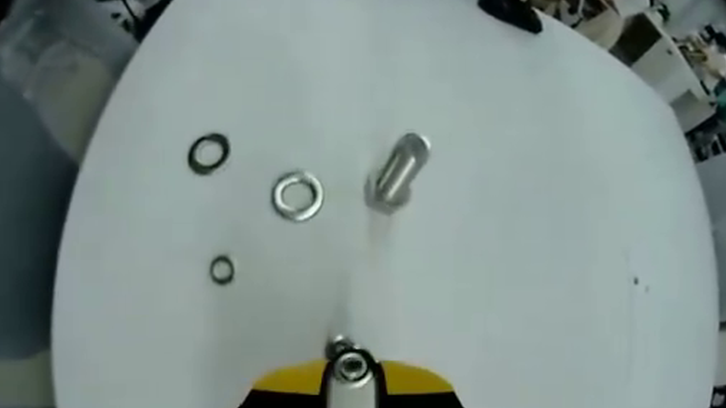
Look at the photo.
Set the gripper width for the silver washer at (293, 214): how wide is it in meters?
0.034
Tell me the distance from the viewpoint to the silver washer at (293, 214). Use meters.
0.200
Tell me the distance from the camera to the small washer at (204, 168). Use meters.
0.203
